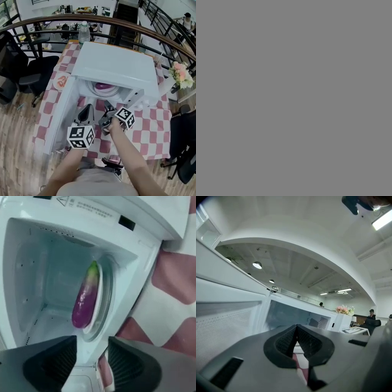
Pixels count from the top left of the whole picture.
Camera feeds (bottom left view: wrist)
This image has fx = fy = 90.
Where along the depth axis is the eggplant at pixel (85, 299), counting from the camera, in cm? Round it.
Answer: 20
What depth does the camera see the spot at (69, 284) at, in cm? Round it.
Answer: 38
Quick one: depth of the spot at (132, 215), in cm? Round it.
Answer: 8
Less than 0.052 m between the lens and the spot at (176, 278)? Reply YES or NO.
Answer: NO
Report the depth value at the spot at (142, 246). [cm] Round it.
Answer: 11
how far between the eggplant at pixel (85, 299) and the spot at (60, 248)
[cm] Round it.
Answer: 24
